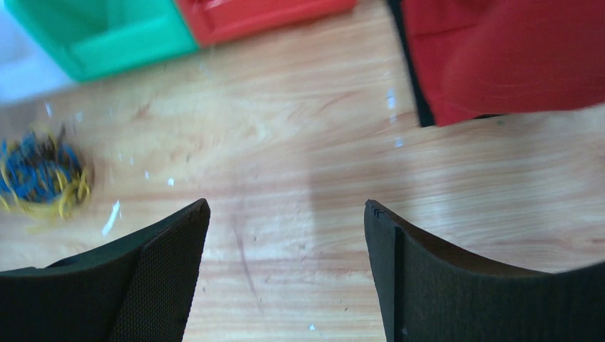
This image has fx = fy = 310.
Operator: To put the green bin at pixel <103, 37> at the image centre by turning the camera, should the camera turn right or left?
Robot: Left.
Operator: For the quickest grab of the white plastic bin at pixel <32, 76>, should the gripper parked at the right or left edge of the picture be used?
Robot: Left.
